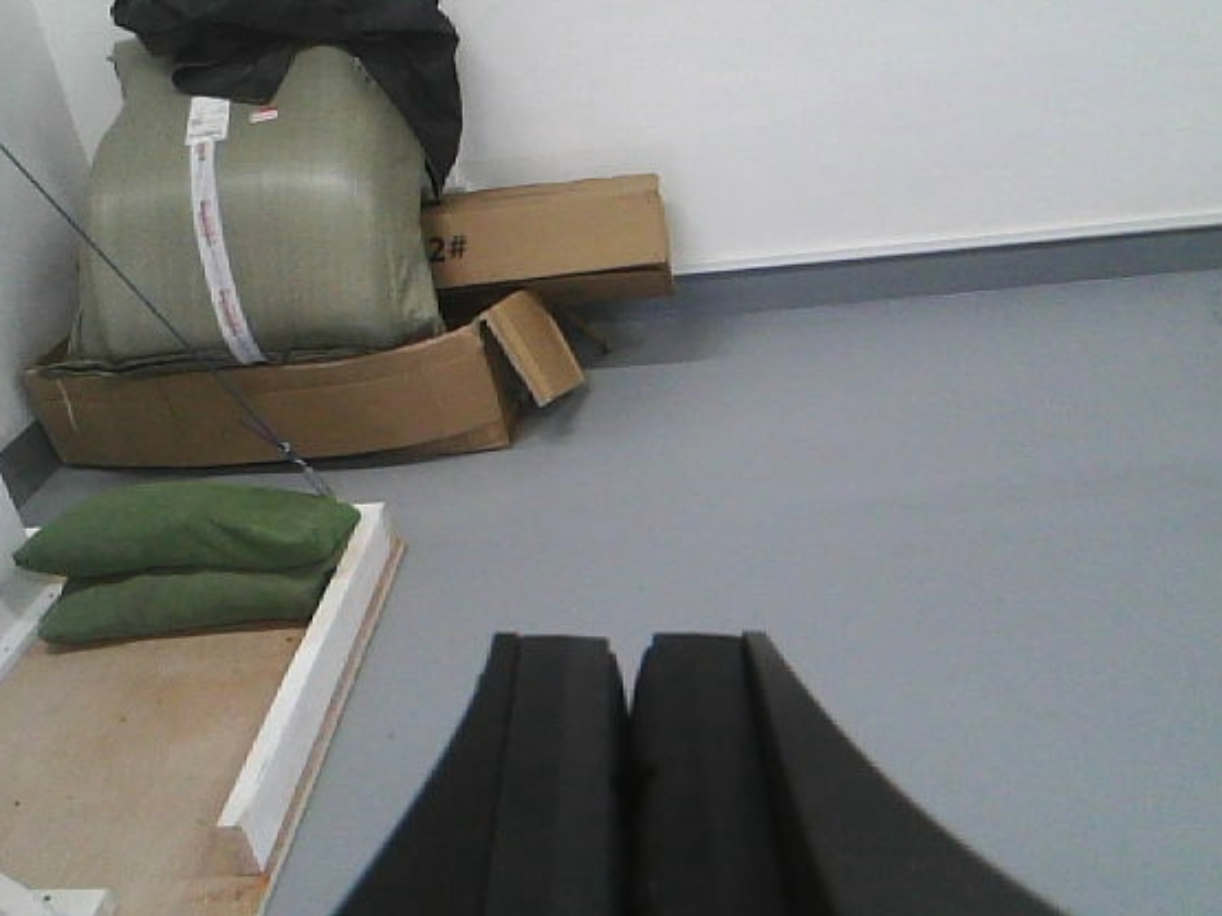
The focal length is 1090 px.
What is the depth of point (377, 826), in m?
1.286
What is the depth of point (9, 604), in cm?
167.7
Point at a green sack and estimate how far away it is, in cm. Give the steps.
Pixel: (153, 525)
Edges: (37, 532), (358, 520)
Size in the image = √((358 − 37)² + (532 − 520)²) = 321 px
Actual size ≈ 45.8 cm
Depth = focal length × actual size / size in the image = 1090 × 45.8 / 321 = 155.5 cm
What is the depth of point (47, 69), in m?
2.294
